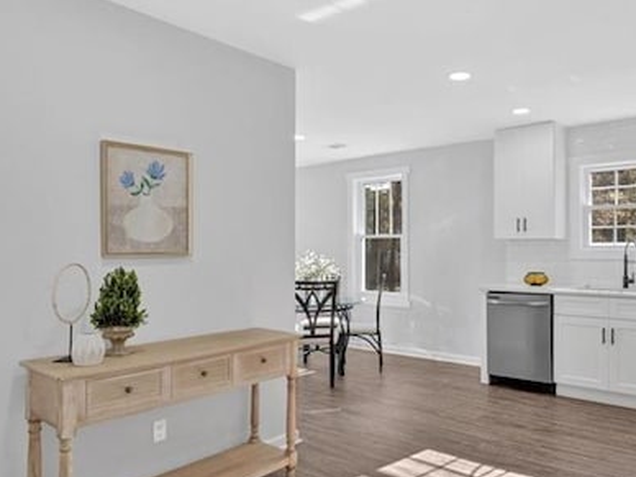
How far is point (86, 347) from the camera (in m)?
2.424
